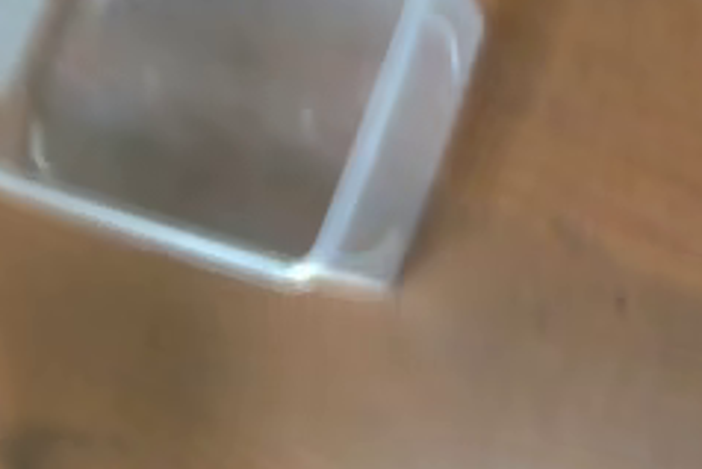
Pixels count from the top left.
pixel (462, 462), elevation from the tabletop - 0.0 centimeters.
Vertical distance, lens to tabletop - 44.8 centimeters.
